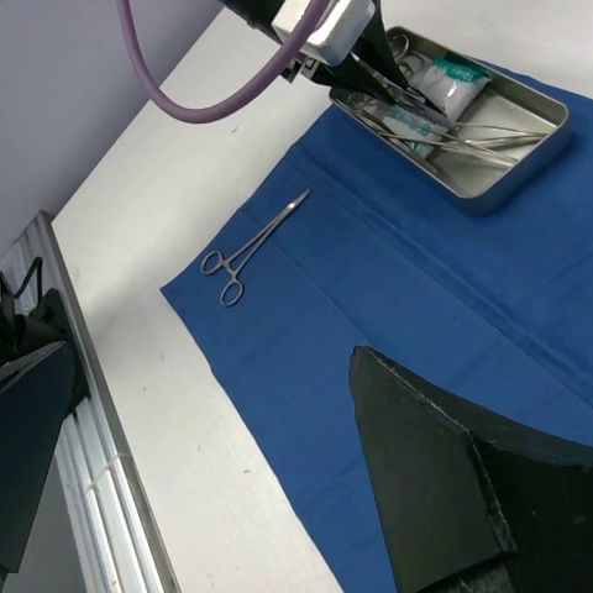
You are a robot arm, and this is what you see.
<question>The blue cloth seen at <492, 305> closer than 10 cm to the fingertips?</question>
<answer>Nope.</answer>
